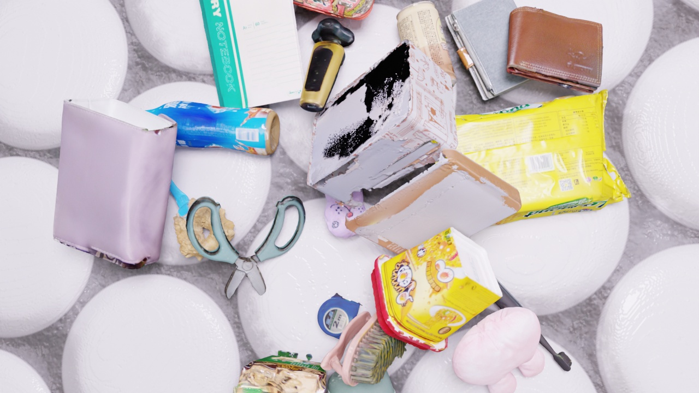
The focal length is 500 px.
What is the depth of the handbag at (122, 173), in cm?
66.5
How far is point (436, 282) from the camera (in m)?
0.553
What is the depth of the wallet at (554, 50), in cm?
64.6
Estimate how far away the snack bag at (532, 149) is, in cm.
65.9
